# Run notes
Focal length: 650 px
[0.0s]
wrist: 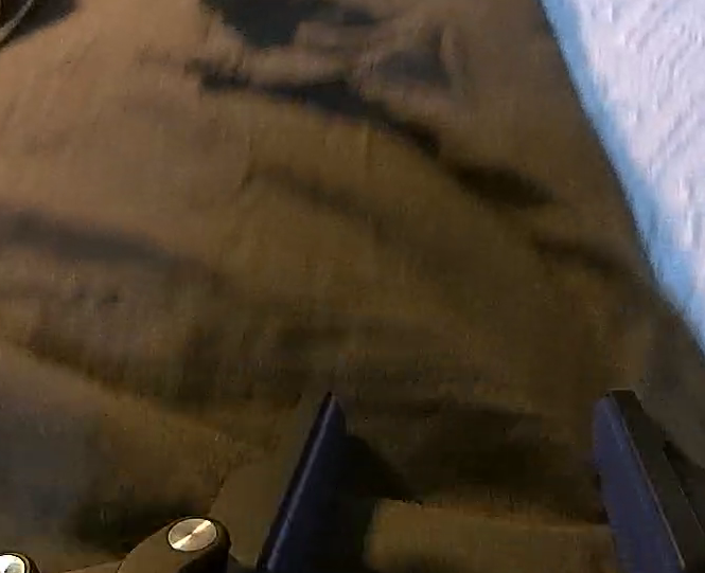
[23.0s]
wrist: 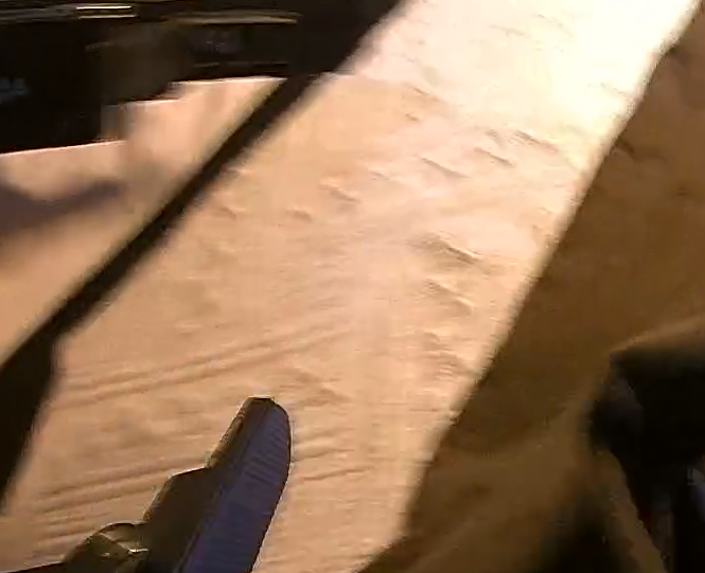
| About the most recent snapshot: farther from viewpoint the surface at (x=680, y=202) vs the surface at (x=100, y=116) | The surface at (x=680, y=202) |
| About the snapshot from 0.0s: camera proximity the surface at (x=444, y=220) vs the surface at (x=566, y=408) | The surface at (x=566, y=408) |
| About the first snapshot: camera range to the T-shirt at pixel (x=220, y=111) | 0.192 m |
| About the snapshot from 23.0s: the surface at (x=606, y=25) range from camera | 0.242 m |
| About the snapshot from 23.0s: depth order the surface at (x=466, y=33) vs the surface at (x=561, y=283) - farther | The surface at (x=466, y=33) |
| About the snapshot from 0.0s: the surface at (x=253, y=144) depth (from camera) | 0.181 m |
